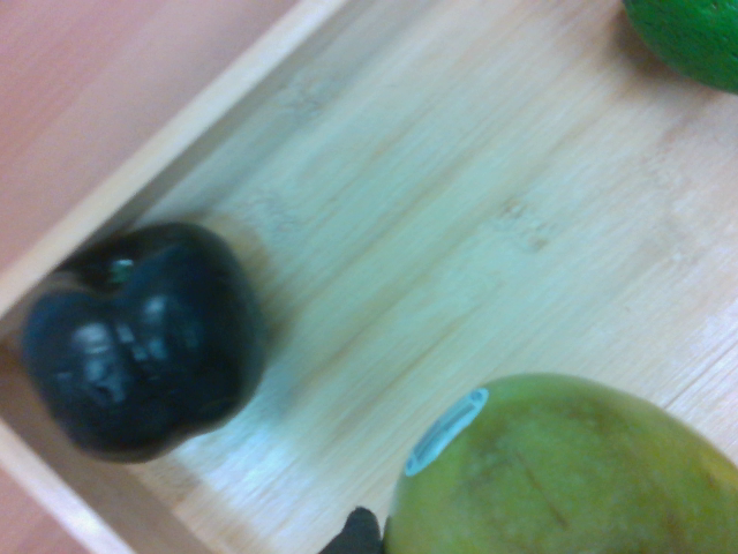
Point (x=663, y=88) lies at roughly 226 millimetres from the camera.
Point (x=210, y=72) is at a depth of 216 millimetres.
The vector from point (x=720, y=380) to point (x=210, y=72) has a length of 191 millimetres.
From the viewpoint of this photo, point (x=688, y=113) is 227 millimetres away.
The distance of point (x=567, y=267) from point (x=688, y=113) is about 63 millimetres.
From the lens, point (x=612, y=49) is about 224 millimetres away.
